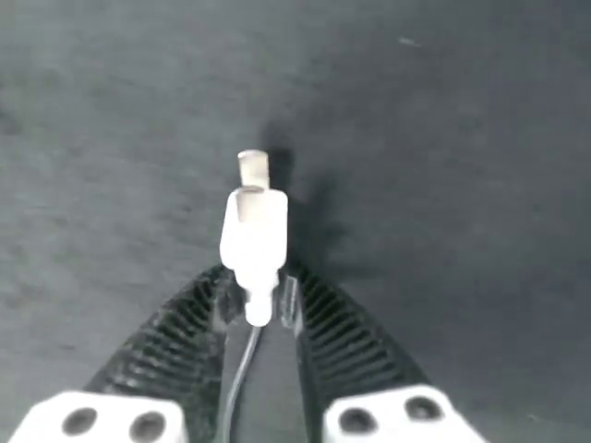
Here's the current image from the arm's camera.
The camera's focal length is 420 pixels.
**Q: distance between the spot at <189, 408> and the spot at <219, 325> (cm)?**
2.4 centimeters.

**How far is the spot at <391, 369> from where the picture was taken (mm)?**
89 millimeters.

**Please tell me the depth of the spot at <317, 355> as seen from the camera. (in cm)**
9.3 centimeters.

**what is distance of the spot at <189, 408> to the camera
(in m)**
0.082 meters.

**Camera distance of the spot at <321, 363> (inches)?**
3.6 inches.

